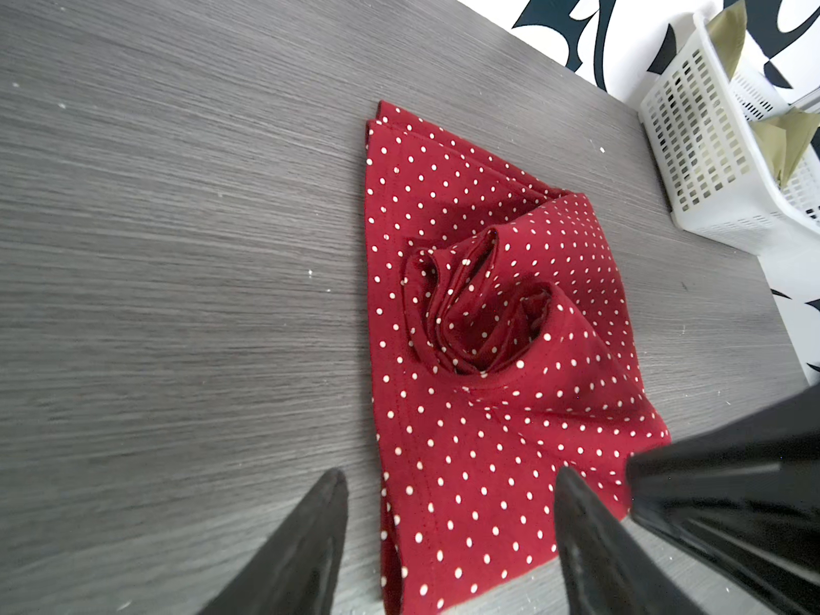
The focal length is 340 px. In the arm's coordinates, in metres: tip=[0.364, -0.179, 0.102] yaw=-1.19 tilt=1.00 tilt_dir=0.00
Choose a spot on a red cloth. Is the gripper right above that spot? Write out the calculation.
Red cloth: pixel (507, 381)
Where the gripper would land: (347, 483)
Error right in the image: about 0.075 m
Error up in the image: about 0.047 m
Image right, in the arm's axes = (cos(yaw), sin(yaw)) = (cos(-1.19), sin(-1.19)) = (0.372, -0.928)
Image up, in the arm's axes = (-sin(yaw), cos(yaw)) = (0.928, 0.372)
Move = error right * image right + error up * image up = 0.075 * (0.372, -0.928) + 0.047 * (0.928, 0.372) = (0.072, -0.052) m
New position = tip + move = (0.364, -0.179) + (0.072, -0.052) = (0.436, -0.231) m
Distance to move = sqrt(0.072^2 + (-0.052)^2) = 0.089 m
Lined up (within 0.02 m)? 0.089 >= 0.02, so no
